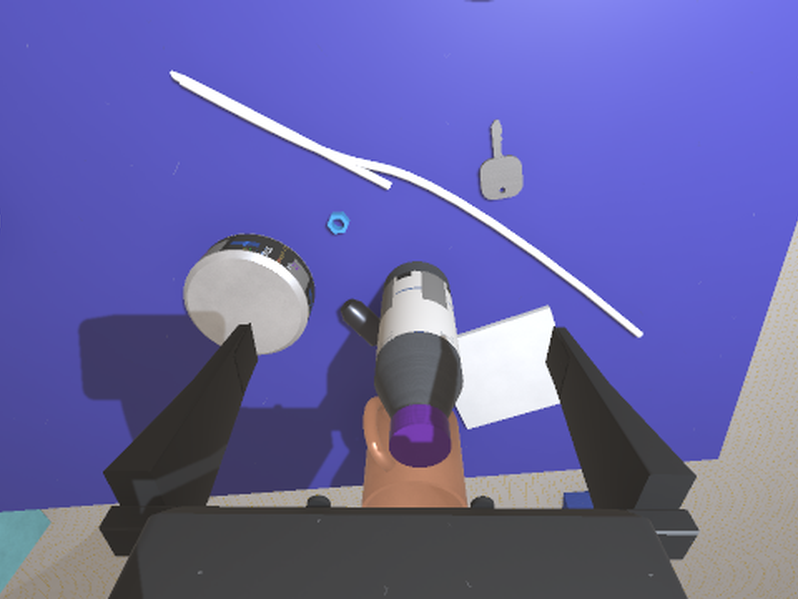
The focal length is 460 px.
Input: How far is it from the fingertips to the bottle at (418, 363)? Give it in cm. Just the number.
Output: 7.7
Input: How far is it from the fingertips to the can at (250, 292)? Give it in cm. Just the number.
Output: 17.7
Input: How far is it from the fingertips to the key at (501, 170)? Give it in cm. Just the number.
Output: 17.5
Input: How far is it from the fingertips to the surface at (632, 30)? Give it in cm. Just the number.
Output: 22.9
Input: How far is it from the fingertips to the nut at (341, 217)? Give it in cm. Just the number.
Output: 16.6
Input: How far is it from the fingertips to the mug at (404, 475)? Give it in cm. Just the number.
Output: 19.9
